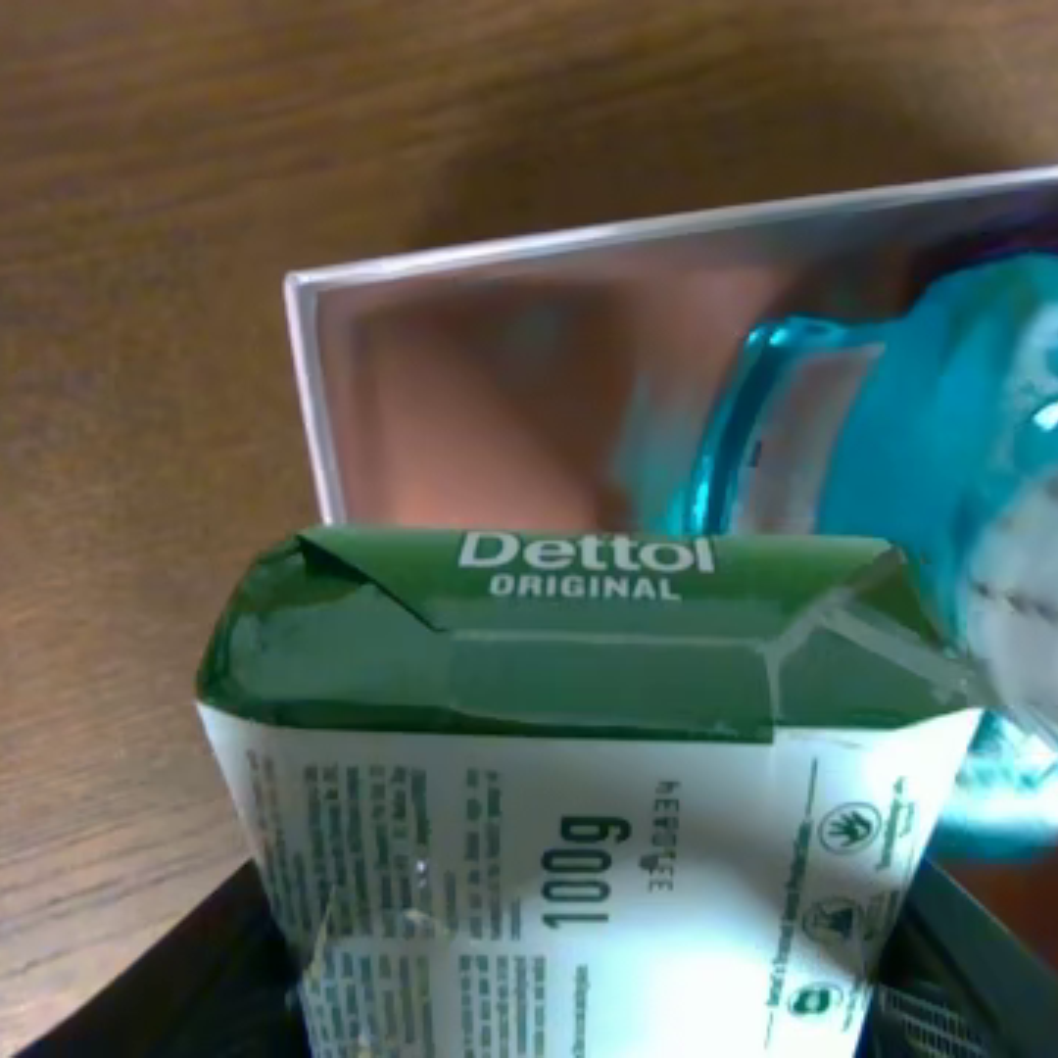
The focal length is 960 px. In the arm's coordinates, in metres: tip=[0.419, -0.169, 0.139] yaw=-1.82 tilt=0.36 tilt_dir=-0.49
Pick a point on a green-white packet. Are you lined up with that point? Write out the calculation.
Green-white packet: pixel (586, 747)
Spot straight below the gripper: (585, 869)
Gap right in the picture: about -0.003 m
Gap up in the picture: about 0.023 m
Picture right, in the arm's axes = (cos(yaw), sin(yaw)) = (cos(-1.82), sin(-1.82)) = (-0.247, -0.969)
Picture up, in the arm's axes = (-sin(yaw), cos(yaw)) = (0.969, -0.247)
Move = gap right * picture right + gap up * picture up = -0.003 * (-0.247, -0.969) + 0.023 * (0.969, -0.247) = (0.023, -0.003) m
Goal = tip + move = (0.419, -0.169) + (0.023, -0.003) = (0.442, -0.172) m
Length of the move = sqrt(0.023^2 + (-0.003)^2) = 0.023 m
Lined up (within 0.02 m)? 0.023 >= 0.02, so no
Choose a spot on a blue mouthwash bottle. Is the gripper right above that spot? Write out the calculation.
Blue mouthwash bottle: pixel (889, 424)
Spot straight below the gripper: (585, 869)
Gap right in the picture: about 0.040 m
Gap up in the picture: about 0.044 m
Picture right, in the arm's axes = (cos(yaw), sin(yaw)) = (cos(-1.82), sin(-1.82)) = (-0.247, -0.969)
Picture up, in the arm's axes = (-sin(yaw), cos(yaw)) = (0.969, -0.247)
Move = gap right * picture right + gap up * picture up = 0.040 * (-0.247, -0.969) + 0.044 * (0.969, -0.247) = (0.033, -0.050) m
Goal = tip + move = (0.419, -0.169) + (0.033, -0.050) = (0.452, -0.219) m
Length of the move = sqrt(0.033^2 + (-0.050)^2) = 0.060 m
Lined up (within 0.02 m)? 0.060 >= 0.02, so no
